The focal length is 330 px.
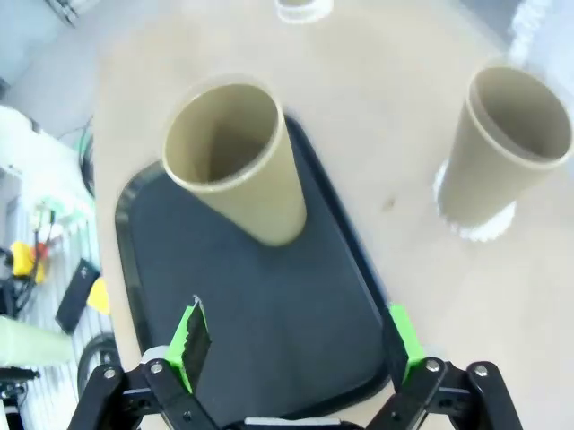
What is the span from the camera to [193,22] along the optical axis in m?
0.504

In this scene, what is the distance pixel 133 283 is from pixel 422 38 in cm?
50.4

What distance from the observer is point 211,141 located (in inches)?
9.87

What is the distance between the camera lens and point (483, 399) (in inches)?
2.82

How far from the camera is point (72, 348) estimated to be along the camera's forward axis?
0.507 m

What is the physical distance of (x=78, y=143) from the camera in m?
0.646

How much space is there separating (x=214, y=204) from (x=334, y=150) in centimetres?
19.3

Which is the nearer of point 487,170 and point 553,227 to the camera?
point 487,170

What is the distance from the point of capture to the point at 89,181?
58.5 cm

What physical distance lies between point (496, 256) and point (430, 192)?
9.8cm

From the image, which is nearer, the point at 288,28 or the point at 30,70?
the point at 288,28

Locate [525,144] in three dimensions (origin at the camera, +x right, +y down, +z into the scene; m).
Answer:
(0.190, -0.065, 0.214)

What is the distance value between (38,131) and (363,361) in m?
0.678

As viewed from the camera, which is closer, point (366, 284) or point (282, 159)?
point (282, 159)

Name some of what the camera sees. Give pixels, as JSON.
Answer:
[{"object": "tray cup", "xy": [239, 162]}]

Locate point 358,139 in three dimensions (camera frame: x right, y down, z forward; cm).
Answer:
(7.5, -9.7, 35.8)

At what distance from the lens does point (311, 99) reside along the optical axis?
1.272ft

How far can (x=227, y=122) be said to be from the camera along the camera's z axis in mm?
245
